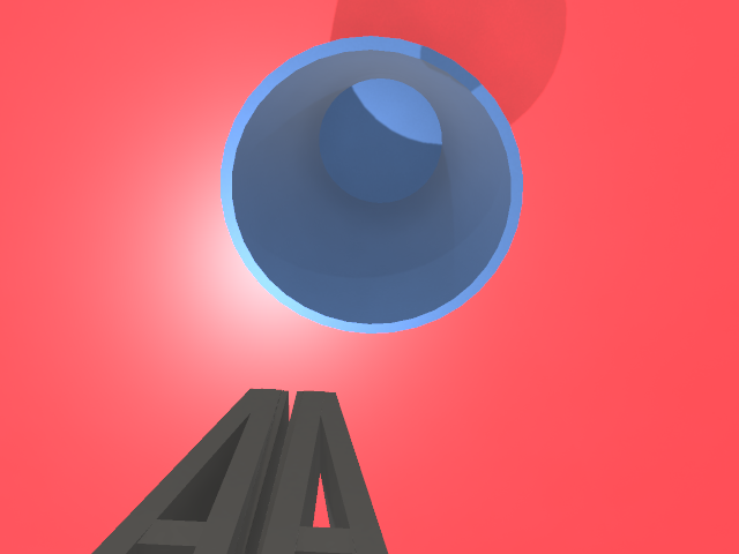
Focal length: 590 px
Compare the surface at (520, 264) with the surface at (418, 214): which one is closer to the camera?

Closer: the surface at (418, 214)

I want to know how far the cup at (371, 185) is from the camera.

Close to 9.4 inches.

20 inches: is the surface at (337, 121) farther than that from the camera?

No.

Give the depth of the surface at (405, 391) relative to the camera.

Around 11.0 inches.

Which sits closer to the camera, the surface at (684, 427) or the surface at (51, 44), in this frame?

the surface at (51, 44)

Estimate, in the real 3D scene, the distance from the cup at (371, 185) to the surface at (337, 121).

I'd say 1.1 inches.

